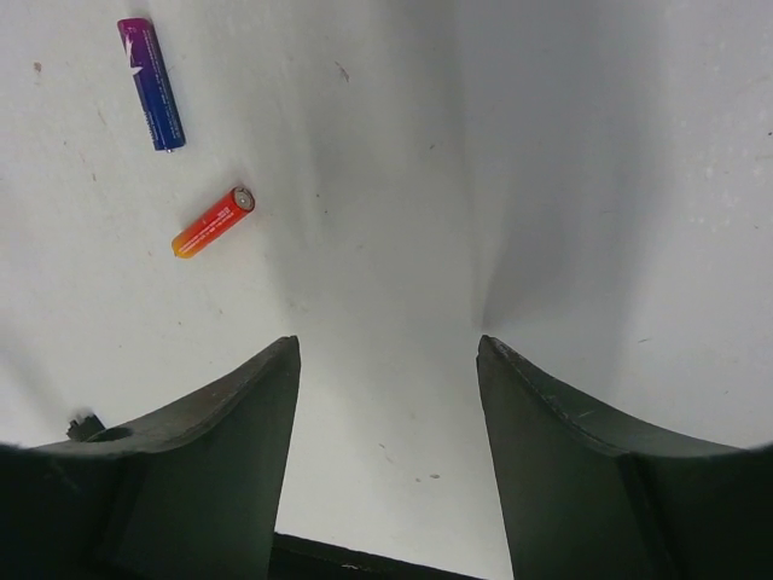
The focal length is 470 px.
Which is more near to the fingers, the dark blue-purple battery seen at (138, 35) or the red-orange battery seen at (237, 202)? The red-orange battery.
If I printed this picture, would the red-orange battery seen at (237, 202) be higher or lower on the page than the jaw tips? Higher.
